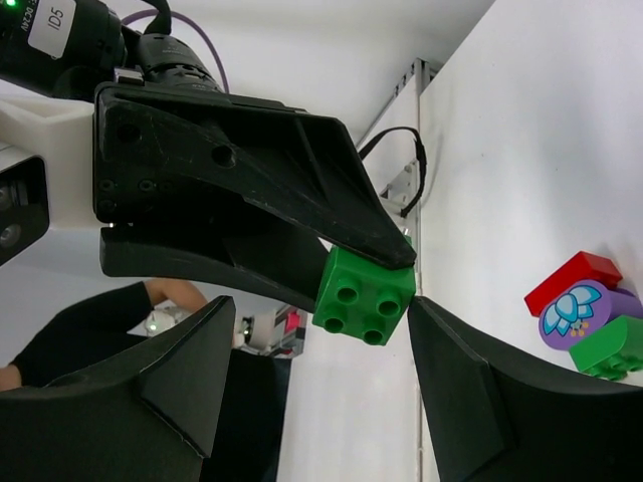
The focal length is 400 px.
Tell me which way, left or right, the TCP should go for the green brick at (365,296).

right

